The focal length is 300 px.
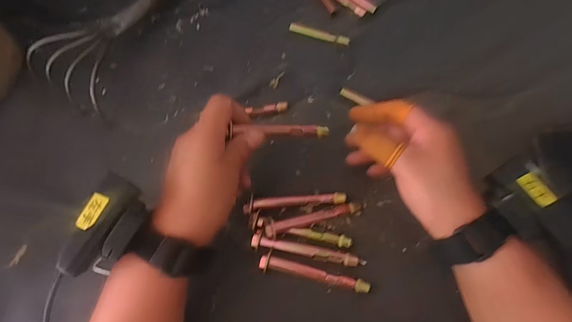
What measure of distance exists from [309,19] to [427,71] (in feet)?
0.57

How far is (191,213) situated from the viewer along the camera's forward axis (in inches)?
8.93

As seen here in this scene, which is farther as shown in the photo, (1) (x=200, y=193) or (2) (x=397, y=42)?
(2) (x=397, y=42)

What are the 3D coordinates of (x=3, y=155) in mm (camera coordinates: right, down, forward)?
(-331, -6, 353)

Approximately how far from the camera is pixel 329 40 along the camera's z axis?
1.316 feet

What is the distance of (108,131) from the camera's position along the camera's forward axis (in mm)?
371

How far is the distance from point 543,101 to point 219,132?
369mm

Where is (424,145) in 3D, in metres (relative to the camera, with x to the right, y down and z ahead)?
(0.112, -0.012, 0.242)

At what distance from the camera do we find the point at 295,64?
39.0cm

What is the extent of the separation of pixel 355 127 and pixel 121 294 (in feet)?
0.73

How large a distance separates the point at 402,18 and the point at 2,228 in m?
0.54

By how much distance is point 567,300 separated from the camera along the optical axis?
20.6 cm

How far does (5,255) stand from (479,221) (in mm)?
438

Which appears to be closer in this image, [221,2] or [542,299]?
[542,299]

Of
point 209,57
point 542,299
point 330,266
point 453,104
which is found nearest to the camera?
point 542,299

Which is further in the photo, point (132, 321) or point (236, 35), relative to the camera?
point (236, 35)

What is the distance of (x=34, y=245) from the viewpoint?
0.31 meters

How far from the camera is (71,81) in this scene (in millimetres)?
361

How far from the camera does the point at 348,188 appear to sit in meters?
0.32

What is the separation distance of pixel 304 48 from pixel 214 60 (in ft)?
0.40

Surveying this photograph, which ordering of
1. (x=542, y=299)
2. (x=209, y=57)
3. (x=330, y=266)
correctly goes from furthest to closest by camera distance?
(x=209, y=57) > (x=330, y=266) > (x=542, y=299)

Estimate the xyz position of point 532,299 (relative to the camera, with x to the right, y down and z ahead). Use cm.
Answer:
(17.0, 9.5, 20.7)

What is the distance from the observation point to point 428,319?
283 mm
